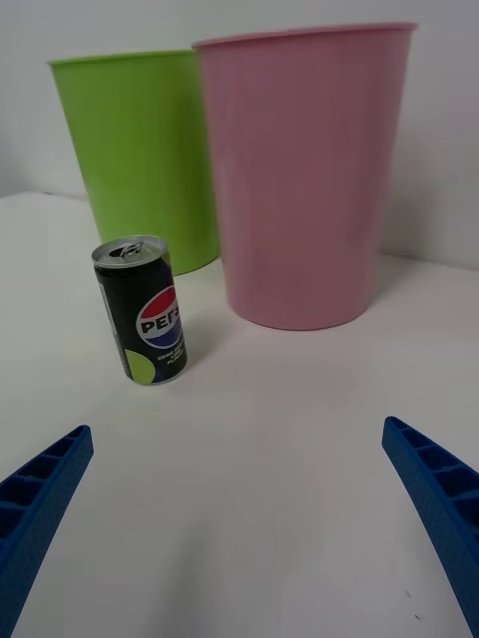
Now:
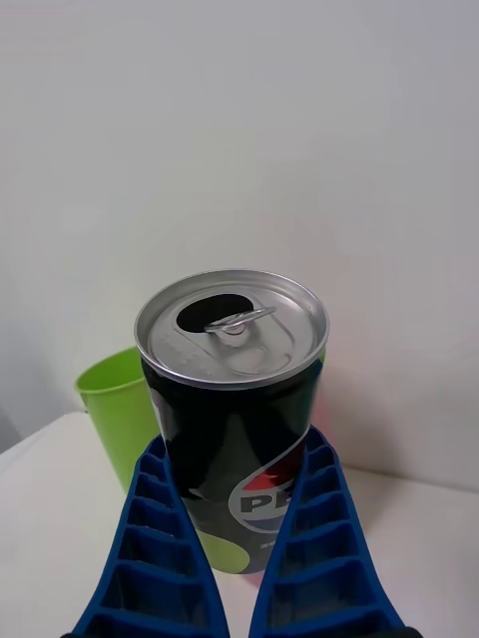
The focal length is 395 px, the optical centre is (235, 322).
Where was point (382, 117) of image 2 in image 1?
out of view
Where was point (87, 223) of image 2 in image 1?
out of view
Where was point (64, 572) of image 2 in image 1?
[19, 306]
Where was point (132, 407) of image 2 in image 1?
[126, 94]
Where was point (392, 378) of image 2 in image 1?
[460, 121]
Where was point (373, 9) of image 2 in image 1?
out of view
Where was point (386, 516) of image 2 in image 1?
[407, 285]
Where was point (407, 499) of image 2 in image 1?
[430, 275]
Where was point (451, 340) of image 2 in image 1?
out of view
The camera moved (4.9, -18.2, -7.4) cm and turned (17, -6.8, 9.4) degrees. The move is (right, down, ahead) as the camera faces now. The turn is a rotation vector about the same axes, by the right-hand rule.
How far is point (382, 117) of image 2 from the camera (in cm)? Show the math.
Match in image 1: out of view, so can't triangulate
Estimated depth ≈ 36.7 cm
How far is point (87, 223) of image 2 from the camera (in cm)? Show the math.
Match in image 1: out of view, so can't triangulate
Estimated depth ≈ 67.2 cm
